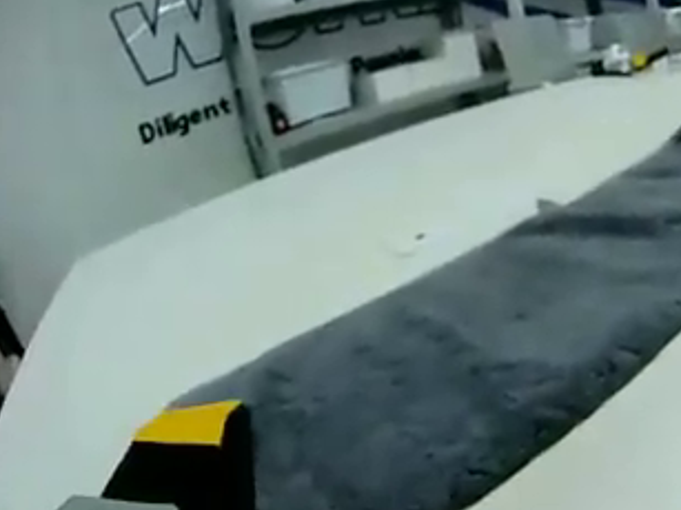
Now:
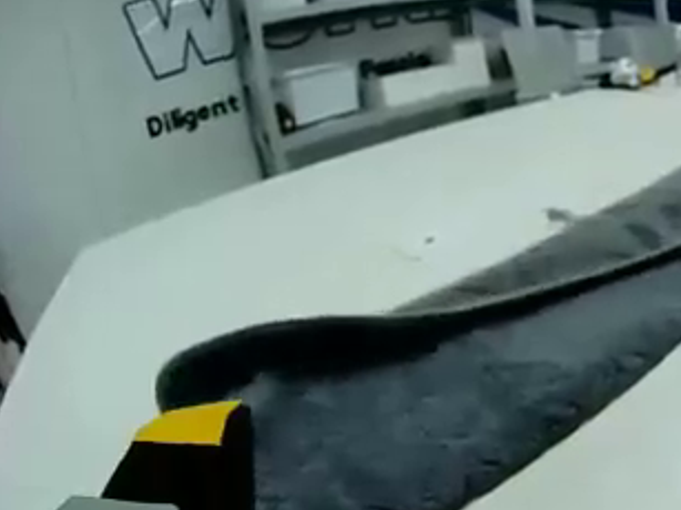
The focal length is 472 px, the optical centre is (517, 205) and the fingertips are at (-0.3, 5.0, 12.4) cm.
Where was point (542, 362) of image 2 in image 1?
[530, 361]
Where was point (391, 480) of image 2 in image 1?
[374, 493]
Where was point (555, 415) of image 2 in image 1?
[544, 419]
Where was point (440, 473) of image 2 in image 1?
[424, 485]
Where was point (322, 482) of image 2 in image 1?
[305, 497]
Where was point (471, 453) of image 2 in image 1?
[457, 462]
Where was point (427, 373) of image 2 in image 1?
[413, 378]
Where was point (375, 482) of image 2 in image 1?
[359, 496]
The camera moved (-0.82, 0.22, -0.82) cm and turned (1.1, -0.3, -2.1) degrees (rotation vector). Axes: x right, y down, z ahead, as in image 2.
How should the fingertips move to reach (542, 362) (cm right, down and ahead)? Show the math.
In image 1: (530, 361)
Lens distortion: too large to triangulate
Depth ≈ 24.5 cm
Right of the camera ≈ 1.3 cm
Down from the camera ≈ 8.5 cm
From the fingertips = (right, down, depth) - fingertips = (1.3, 8.5, 24.5) - (-0.3, 5.0, 12.4) = (1.6, 3.5, 12.1) cm
Between the fingers? no
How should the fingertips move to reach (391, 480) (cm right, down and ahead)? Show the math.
In image 1: (374, 493)
Lens distortion: too large to triangulate
Depth ≈ 17.4 cm
Right of the camera ≈ -5.4 cm
Down from the camera ≈ 11.9 cm
From the fingertips = (right, down, depth) - fingertips = (-5.4, 11.9, 17.4) - (-0.3, 5.0, 12.4) = (-5.1, 6.9, 5.0) cm
Between the fingers? no
